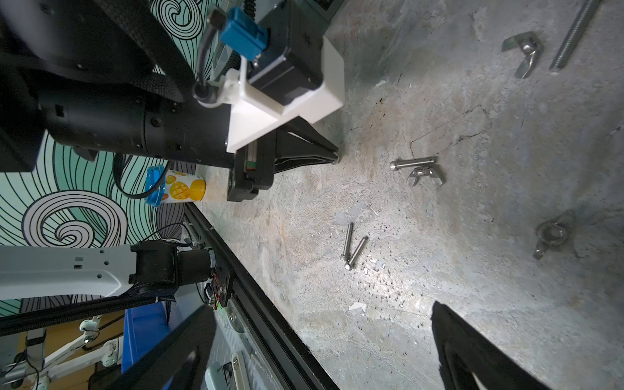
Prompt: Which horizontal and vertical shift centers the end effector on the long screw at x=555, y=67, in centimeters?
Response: Right 13.7 centimetres, up 9.2 centimetres

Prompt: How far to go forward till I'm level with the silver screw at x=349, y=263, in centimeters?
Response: 10.3 centimetres

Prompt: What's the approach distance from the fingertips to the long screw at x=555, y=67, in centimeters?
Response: 8.2 centimetres

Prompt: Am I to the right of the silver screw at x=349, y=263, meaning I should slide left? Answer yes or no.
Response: No

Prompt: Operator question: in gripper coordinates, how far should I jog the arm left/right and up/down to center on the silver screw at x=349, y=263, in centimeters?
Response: Right 3.1 centimetres, down 6.7 centimetres

